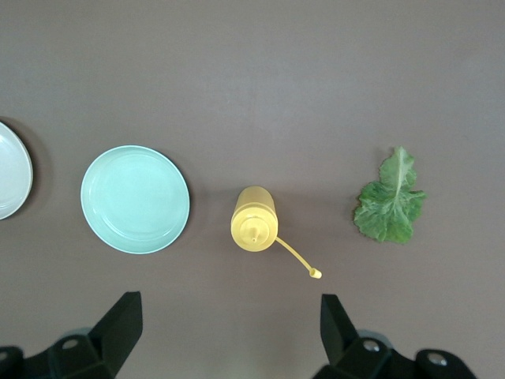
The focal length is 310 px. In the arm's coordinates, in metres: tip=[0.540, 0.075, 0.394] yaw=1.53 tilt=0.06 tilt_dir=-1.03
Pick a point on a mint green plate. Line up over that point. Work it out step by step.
Mint green plate: pixel (134, 189)
Where the gripper would land: (253, 209)
Gap right in the picture ≈ -0.224 m
Gap up in the picture ≈ 0.005 m
Picture right, in the arm's axes = (cos(yaw), sin(yaw)) = (cos(1.53), sin(1.53)) = (0.041, 0.999)
Picture up, in the arm's axes = (-sin(yaw), cos(yaw)) = (-0.999, 0.041)
Move = gap right × picture right + gap up × picture up = -0.224 × (0.041, 0.999) + 0.005 × (-0.999, 0.041) = (-0.014, -0.224) m
Target = tip + move = (0.540, 0.075) + (-0.014, -0.224) = (0.526, -0.149) m
Distance to move = √((-0.014)² + (-0.224)²) = 0.224 m
Lined up before the move (within 0.02 m)? 0.224 ≥ 0.02, so no
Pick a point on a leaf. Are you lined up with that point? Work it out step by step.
Leaf: pixel (390, 207)
Where the gripper would land: (253, 209)
Gap right in the picture ≈ 0.233 m
Gap up in the picture ≈ -0.027 m
Picture right, in the arm's axes = (cos(yaw), sin(yaw)) = (cos(1.53), sin(1.53)) = (0.041, 0.999)
Picture up, in the arm's axes = (-sin(yaw), cos(yaw)) = (-0.999, 0.041)
Move = gap right × picture right + gap up × picture up = 0.233 × (0.041, 0.999) + (-0.027) × (-0.999, 0.041) = (0.037, 0.232) m
Target = tip + move = (0.540, 0.075) + (0.037, 0.232) = (0.577, 0.307) m
Distance to move = √(0.037² + 0.232²) = 0.235 m
Lined up (within 0.02 m)? 0.235 ≥ 0.02, so no
